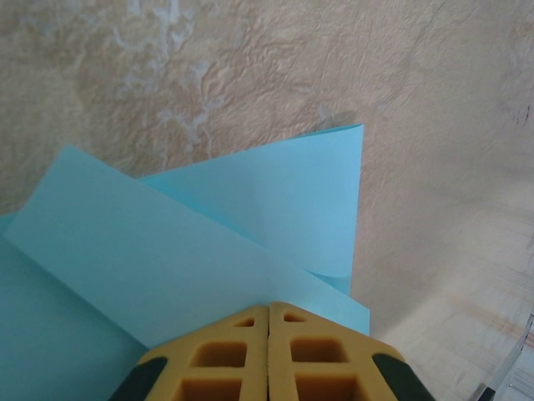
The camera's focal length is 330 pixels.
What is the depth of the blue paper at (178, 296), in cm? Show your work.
Actual size: about 2.9 cm
Opposite edges: (153, 345), (218, 224)
Apparent size = sqrt((218 - 153)^2 + (345 - 224)^2) = 137 px
Depth = focal length * actual size / apparent size = 330 * 2.9 / 137 = 7.0 cm
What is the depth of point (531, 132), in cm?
21.7
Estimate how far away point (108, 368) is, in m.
0.066
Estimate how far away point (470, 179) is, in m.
0.169
